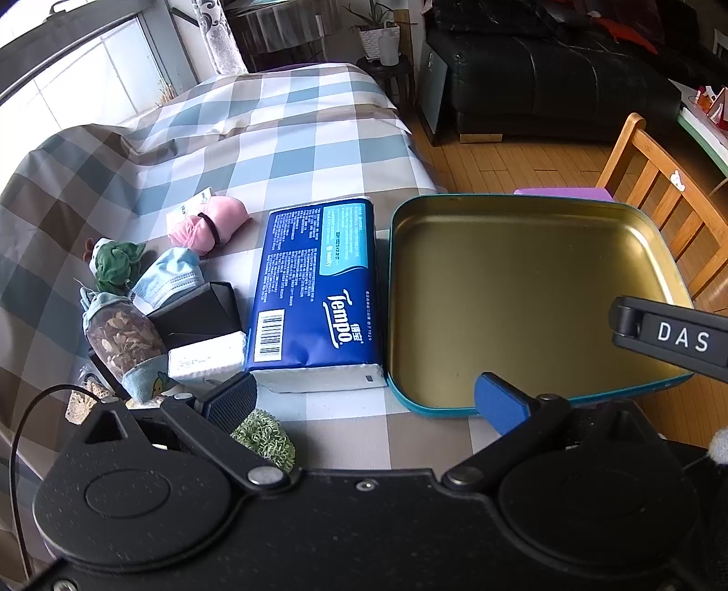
Prompt: checking depth order, the small white tissue packet at pixel (207, 359) or the green plush at pixel (116, 263) nearer the camera?
Response: The small white tissue packet.

Prompt: will need to grip the blue Tempo tissue pack at pixel (319, 291), how wide is it
Roughly is fine.
Response: About 9 centimetres.

Prompt: Which object lies further away from the lens, the patterned sock roll at pixel (125, 341) or the checked tablecloth at pixel (273, 140)?
Response: The checked tablecloth.

Prompt: What distance is the black box at pixel (195, 314) from the camera at? Roughly is fine.
Response: About 26 centimetres.

